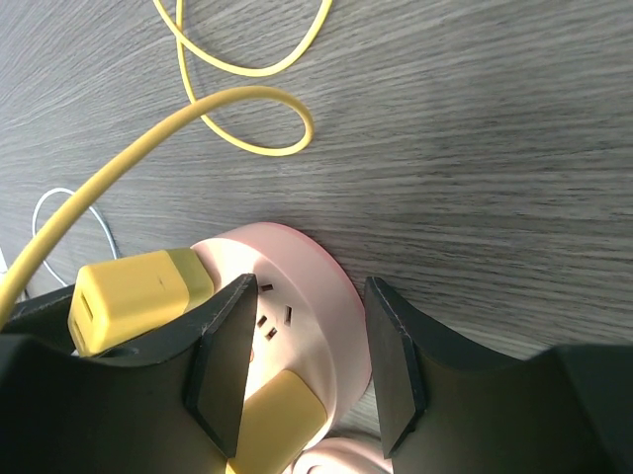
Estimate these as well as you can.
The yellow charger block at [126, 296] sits 137mm from the camera.
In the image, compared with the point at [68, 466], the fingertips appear higher.
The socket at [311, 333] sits 140mm from the camera.
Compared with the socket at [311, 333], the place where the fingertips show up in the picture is higher.
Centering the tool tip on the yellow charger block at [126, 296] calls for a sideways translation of 65mm to the left.
